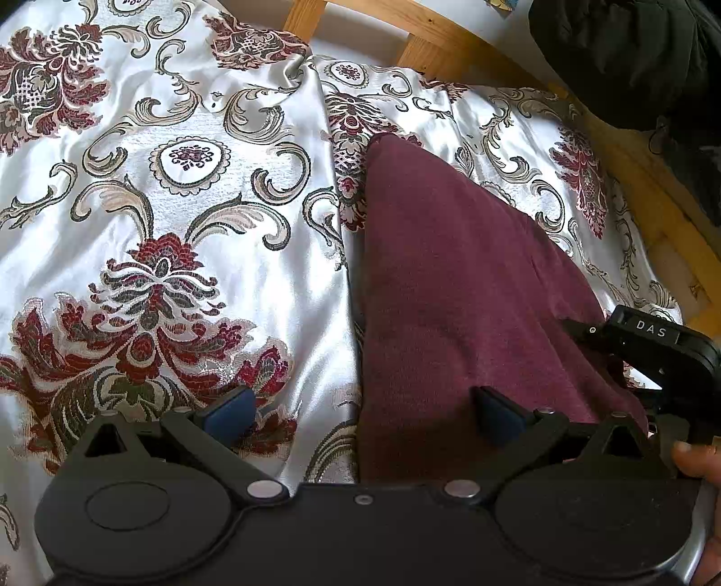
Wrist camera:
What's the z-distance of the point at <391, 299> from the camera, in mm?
179 mm

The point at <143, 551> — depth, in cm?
3.6 cm

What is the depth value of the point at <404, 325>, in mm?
167 mm

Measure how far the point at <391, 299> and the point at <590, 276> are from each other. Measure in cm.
28.7 cm

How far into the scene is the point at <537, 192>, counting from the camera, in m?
0.356 m

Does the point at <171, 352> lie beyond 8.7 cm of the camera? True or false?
True

